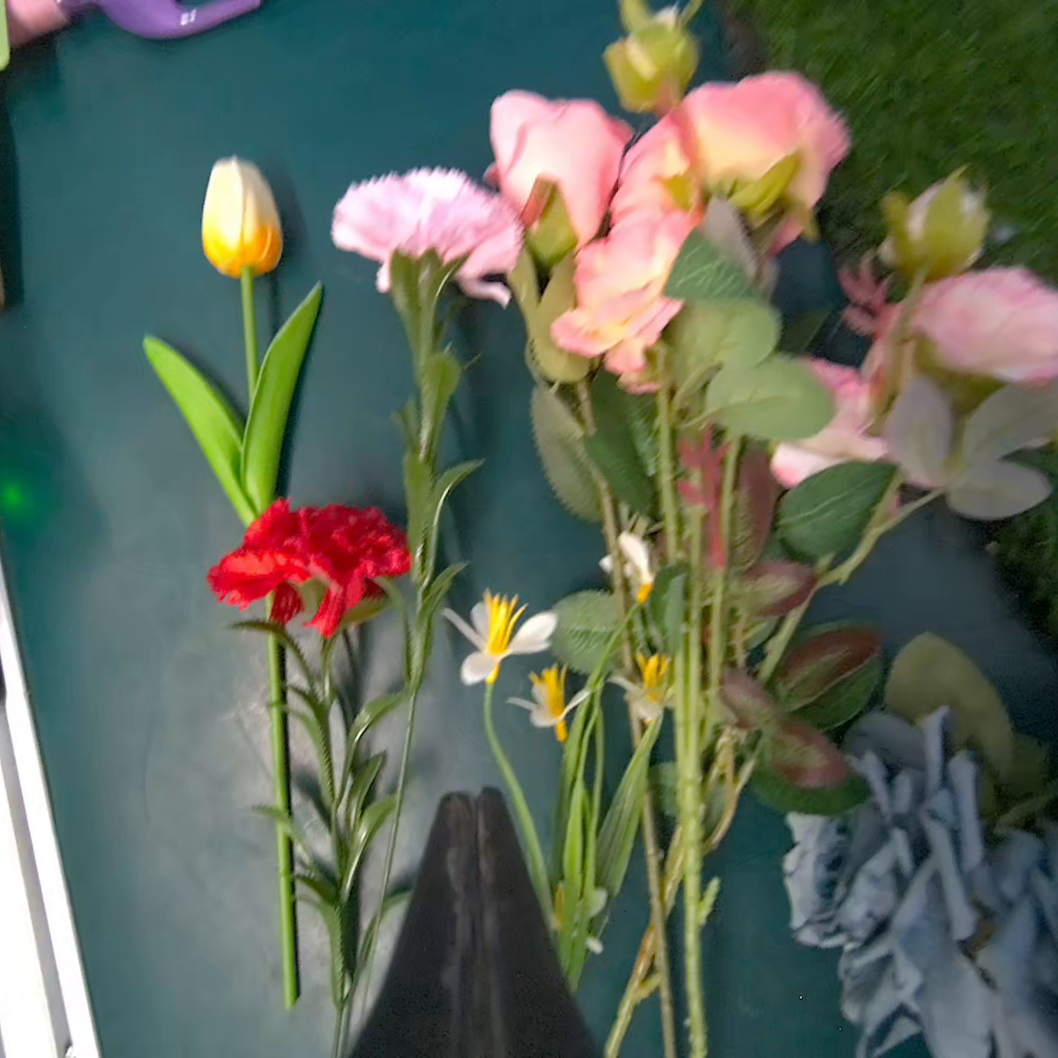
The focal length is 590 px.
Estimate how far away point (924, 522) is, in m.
0.244
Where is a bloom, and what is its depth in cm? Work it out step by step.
Location: (425, 211)
Endpoints: (332, 222), (521, 242)
Size in pixels = sqrt((521 - 332)**2 + (242 - 222)**2) = 190 px
Actual size ~ 7.2 cm
Depth = focal length * actual size / size in pixels = 590 * 7.2 / 190 = 22.4 cm
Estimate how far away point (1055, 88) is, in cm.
24.9
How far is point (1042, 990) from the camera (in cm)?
17.1
